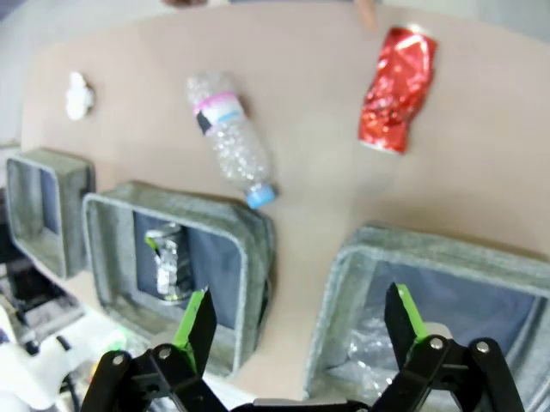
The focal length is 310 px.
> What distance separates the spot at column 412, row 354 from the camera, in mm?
The spot at column 412, row 354 lies at roughly 91mm from the camera.
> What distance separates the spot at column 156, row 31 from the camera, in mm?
The spot at column 156, row 31 lies at roughly 400mm from the camera.
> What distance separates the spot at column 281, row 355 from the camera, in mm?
The spot at column 281, row 355 lies at roughly 433mm from the camera.
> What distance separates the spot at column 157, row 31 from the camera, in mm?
The spot at column 157, row 31 lies at roughly 400mm from the camera.
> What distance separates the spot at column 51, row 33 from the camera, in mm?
The spot at column 51, row 33 lies at roughly 1844mm from the camera.
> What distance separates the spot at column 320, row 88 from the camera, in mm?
The spot at column 320, row 88 lies at roughly 333mm from the camera.
